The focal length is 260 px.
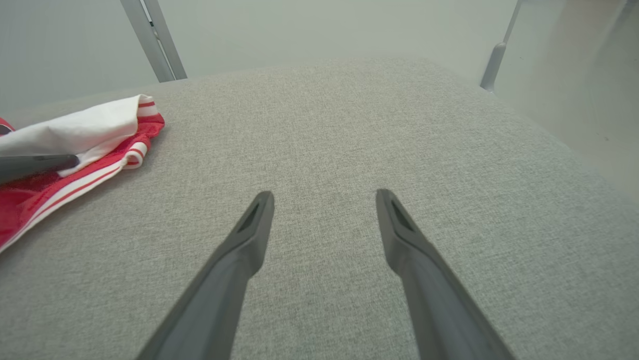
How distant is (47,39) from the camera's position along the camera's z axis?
0.537 meters

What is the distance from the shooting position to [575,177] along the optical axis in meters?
0.206

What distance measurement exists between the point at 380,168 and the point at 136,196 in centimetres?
19.5

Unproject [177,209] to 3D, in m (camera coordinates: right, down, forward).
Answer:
(-0.104, 0.022, 0.185)

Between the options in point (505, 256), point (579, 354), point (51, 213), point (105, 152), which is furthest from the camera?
point (105, 152)

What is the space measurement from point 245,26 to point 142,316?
676mm

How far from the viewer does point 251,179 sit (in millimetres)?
205

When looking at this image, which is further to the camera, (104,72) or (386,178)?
(104,72)

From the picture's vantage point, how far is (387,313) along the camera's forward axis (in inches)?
5.48

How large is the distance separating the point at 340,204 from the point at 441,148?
11.2cm

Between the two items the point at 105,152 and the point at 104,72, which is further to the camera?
the point at 104,72

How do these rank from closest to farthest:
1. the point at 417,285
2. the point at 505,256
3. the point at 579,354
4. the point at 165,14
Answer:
1. the point at 417,285
2. the point at 579,354
3. the point at 505,256
4. the point at 165,14

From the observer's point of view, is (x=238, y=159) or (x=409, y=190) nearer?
(x=409, y=190)

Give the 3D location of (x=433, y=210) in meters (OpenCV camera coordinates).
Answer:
(0.081, 0.021, 0.183)

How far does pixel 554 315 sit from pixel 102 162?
327 mm

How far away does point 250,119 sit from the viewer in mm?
268

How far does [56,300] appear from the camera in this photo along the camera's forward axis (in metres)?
0.143

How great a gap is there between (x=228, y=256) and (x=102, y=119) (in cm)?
22.0

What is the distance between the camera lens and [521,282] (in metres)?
0.148

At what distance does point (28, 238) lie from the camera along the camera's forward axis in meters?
0.170

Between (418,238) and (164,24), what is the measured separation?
755 millimetres

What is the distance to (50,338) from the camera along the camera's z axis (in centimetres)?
13.1

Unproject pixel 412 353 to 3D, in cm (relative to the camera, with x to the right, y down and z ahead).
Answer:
(4.6, 8.7, 12.7)
